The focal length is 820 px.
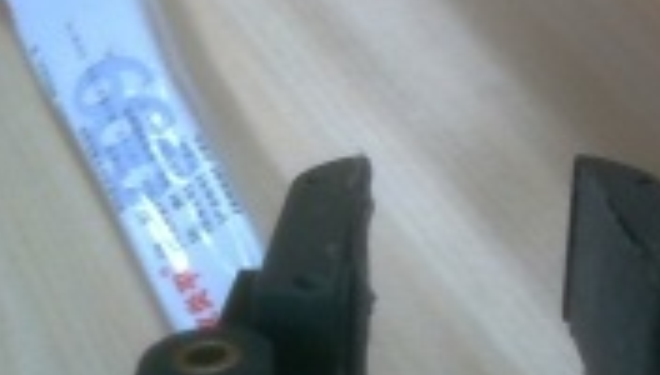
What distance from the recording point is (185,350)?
0.069m

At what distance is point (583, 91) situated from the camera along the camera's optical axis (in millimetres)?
164

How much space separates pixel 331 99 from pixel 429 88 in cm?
2.1

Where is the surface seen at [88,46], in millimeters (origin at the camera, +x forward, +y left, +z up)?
(159, 46, 27)

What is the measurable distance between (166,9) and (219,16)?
0.47 inches

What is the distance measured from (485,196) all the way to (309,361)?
95 millimetres

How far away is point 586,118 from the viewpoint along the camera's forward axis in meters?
0.162

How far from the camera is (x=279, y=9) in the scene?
0.179m

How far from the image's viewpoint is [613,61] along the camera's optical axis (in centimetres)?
16.5

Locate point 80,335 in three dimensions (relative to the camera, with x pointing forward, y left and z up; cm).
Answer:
(16.4, 4.8, -2.9)

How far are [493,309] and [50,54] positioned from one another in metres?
0.099

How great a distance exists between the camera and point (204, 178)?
0.145m

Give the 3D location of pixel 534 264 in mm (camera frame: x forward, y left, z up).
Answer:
(155, -40, -15)

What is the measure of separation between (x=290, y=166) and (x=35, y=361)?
0.205ft

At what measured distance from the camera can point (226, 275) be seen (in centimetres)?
13.9

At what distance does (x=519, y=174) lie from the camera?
16.0 centimetres

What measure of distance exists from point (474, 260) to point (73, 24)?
0.090 meters

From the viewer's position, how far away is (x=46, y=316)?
166 mm
